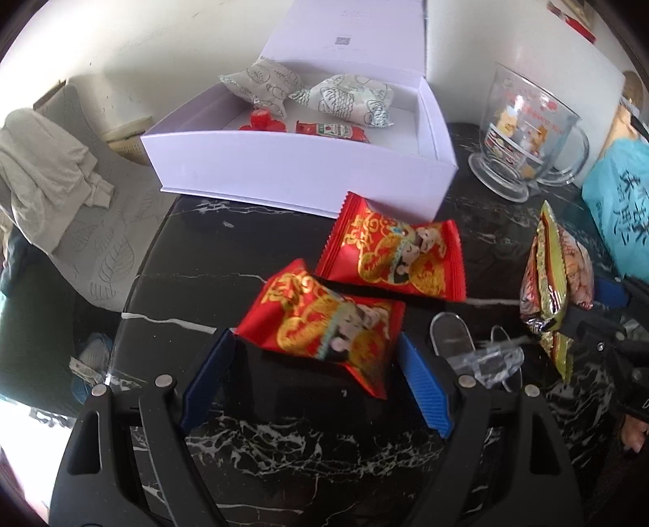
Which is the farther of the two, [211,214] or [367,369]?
[211,214]

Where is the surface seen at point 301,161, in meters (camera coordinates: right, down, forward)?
(-0.009, -0.056, 0.136)

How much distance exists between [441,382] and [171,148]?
208 mm

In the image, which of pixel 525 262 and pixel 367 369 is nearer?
pixel 367 369

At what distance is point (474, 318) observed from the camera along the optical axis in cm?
12.5

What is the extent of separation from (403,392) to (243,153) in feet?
0.532

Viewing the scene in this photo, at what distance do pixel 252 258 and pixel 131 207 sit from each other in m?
0.659

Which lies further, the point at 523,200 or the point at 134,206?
the point at 134,206

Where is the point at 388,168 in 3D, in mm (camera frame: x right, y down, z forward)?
(38, -49, 124)

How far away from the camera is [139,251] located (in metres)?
0.499

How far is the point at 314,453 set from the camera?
9.1 cm

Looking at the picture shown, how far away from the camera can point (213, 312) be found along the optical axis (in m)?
0.131

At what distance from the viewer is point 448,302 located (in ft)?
0.433

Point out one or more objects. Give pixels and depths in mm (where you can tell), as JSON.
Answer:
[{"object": "grey cloth", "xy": [45, 174]}, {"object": "blue bag", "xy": [621, 215]}, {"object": "white box", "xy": [292, 170], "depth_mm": 143}, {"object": "ketchup sachet", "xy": [333, 130], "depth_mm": 213}]

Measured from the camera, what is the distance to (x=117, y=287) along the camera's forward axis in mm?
444

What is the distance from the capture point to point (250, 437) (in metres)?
0.094

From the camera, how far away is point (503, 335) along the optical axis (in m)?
0.118

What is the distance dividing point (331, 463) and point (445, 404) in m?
0.065
